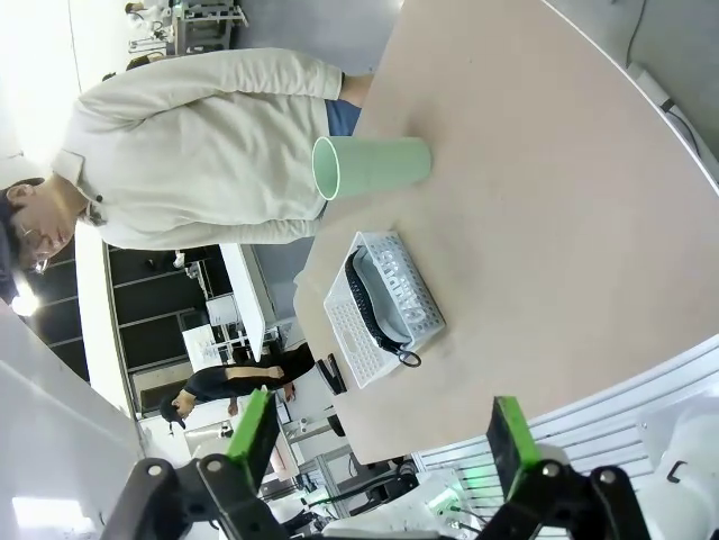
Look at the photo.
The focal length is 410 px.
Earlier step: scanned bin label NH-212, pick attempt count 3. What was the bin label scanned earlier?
NH-212

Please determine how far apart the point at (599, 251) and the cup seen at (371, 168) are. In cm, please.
Approx. 28.0 cm

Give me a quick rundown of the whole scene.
A light brown table holds a green cup and a white basket with a zippered pouch in it. A person in a light long-sleeved shirt stands by the table, and someone in dark clothes is further back in the room. Two black gripper fingers with green tips show at the edge of the view, and the image looks rotated sideways.

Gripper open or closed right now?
The gripper is open, with a wide gap between its two fingers.

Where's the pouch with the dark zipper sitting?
in the white plastic basket

